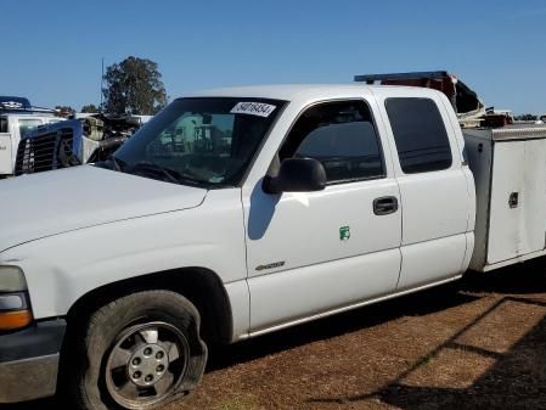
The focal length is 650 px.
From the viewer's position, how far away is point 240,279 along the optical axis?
383 cm

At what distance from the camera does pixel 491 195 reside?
5.21 m

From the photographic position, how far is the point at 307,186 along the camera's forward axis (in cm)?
380

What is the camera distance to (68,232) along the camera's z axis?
3.26 m

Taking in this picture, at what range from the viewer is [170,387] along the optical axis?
3.79 meters

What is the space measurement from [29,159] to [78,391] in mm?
7208

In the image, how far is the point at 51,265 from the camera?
10.4 ft

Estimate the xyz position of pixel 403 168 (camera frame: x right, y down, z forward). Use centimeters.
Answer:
(94, -26, 465)

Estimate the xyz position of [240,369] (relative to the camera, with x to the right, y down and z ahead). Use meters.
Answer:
(-0.22, 1.12, 4.39)

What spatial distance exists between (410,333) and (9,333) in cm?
310

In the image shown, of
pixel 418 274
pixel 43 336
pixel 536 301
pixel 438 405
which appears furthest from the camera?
pixel 536 301

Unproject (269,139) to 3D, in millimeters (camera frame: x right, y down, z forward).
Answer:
(-23, -411, 4049)

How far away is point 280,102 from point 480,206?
80.0 inches

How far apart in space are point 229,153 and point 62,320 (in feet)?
4.90

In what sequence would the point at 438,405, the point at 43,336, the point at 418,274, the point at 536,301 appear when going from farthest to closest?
the point at 536,301 → the point at 418,274 → the point at 438,405 → the point at 43,336

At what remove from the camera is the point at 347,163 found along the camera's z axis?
4.39 meters

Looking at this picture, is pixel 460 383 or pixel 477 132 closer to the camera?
pixel 460 383

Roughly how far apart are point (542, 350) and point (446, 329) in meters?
0.75

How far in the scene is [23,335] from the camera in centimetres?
313

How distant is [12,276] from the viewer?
3082 millimetres

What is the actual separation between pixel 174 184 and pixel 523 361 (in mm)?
2724

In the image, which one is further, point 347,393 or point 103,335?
point 347,393
